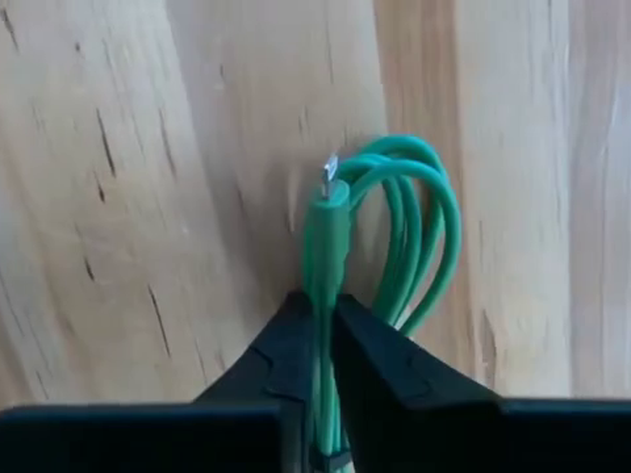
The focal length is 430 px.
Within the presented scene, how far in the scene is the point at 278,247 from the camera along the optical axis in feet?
0.33

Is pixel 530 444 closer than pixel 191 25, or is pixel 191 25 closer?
pixel 530 444

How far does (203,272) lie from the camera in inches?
3.90

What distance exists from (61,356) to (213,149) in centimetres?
6.3

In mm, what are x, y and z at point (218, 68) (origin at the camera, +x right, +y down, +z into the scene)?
(-20, -35, 88)

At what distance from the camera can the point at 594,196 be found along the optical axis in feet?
0.36

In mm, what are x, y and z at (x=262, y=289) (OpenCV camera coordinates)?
(-13, 13, 103)

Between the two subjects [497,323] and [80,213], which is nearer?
[80,213]

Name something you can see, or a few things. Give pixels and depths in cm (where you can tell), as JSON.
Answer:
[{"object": "connector", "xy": [320, 256], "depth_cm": 9.8}, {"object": "coiled green USB cable", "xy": [389, 224]}]

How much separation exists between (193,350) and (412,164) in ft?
0.22

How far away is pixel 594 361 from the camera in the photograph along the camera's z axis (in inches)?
4.92

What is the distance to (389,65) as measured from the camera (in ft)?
0.31

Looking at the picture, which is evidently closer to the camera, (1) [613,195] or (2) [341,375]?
(2) [341,375]

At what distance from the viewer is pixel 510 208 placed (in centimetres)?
10.8

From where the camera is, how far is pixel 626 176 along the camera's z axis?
0.11 metres

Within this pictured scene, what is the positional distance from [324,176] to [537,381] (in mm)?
86

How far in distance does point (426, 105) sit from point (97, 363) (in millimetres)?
99

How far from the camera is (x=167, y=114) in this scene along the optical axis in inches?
3.48
